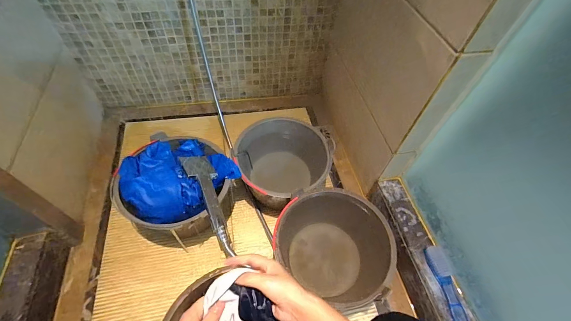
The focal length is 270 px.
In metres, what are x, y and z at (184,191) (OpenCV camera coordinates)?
(-0.241, 0.073, 0.641)

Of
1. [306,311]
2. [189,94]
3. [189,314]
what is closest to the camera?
[306,311]

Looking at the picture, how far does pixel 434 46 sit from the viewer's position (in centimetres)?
53.1

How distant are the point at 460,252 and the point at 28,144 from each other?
107.7cm

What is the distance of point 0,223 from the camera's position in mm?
586

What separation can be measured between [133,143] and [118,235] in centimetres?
31.7

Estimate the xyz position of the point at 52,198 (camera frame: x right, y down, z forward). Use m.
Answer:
(-0.600, 0.097, 0.694)

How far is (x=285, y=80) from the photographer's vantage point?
3.718ft

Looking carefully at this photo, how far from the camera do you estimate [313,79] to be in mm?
1143

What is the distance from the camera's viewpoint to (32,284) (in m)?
0.614

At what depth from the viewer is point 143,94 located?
3.448 feet

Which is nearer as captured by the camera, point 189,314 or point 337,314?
point 337,314

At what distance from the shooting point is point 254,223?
83.4cm

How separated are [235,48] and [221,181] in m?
0.537

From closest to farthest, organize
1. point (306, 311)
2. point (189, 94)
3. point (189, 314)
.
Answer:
point (306, 311), point (189, 314), point (189, 94)

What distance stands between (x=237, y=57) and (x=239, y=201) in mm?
537

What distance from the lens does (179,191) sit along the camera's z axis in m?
0.633

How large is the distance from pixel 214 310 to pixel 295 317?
0.432 ft

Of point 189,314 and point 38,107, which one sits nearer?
point 189,314

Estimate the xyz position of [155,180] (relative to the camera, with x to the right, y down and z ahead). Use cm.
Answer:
(-30.7, 4.6, 63.4)

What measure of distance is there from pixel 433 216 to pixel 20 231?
1021mm

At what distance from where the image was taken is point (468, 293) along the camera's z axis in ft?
2.104

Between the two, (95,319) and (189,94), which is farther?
(189,94)
